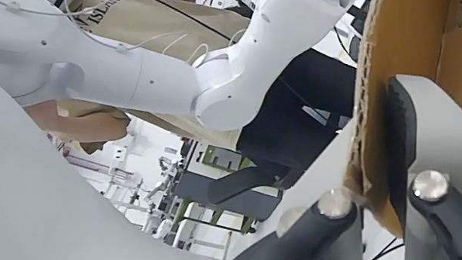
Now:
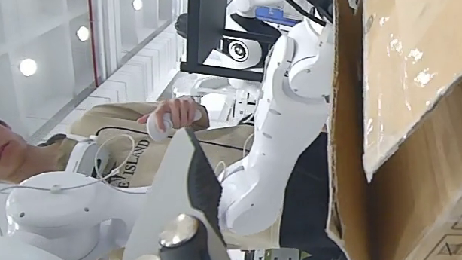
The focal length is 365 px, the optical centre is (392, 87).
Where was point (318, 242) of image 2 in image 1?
[276, 157]
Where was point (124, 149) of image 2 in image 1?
out of view
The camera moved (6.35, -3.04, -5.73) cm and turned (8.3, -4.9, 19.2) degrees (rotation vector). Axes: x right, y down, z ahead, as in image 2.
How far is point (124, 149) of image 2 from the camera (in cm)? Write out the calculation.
Match in image 1: out of view, so can't triangulate
Estimated depth ≈ 85.5 cm
